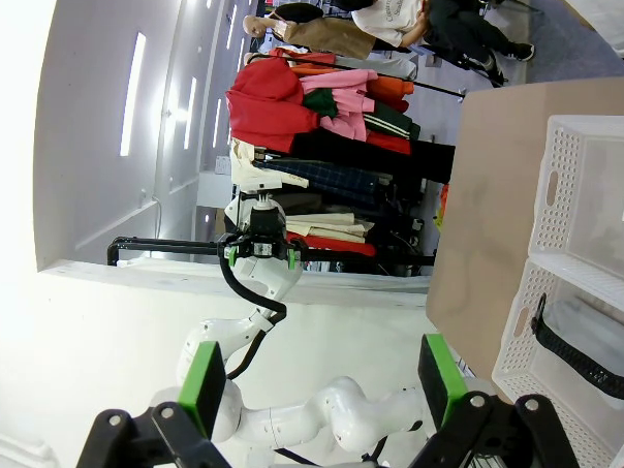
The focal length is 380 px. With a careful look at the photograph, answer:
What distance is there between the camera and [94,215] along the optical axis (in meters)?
2.338

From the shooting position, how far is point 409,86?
1.737m

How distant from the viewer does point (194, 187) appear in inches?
190.19

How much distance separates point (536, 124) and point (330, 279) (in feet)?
5.949

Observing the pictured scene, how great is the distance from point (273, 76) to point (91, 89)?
52.19 inches

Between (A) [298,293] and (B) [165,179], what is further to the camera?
(B) [165,179]

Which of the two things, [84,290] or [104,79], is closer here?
[84,290]

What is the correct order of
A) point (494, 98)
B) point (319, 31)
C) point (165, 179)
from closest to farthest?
point (494, 98) < point (319, 31) < point (165, 179)

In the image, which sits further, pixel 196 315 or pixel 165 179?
pixel 165 179

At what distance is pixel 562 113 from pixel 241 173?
4.912ft

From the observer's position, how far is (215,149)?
16.887 feet

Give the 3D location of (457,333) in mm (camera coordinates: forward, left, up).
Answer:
(789, -330, -225)

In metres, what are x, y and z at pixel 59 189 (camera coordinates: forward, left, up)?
(1.854, 1.491, 0.267)

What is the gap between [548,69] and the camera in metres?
1.374

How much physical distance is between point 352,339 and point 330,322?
16.2cm

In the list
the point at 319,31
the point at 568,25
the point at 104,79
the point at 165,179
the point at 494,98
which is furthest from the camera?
the point at 165,179

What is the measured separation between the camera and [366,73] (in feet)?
5.425

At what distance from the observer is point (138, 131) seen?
2915mm

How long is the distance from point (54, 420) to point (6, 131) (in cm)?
175.0

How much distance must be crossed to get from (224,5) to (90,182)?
3.555 metres

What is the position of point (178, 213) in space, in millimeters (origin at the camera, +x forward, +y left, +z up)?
(4305, 1606, 251)

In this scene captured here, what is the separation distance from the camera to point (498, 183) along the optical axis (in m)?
0.684

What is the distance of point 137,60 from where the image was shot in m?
2.554
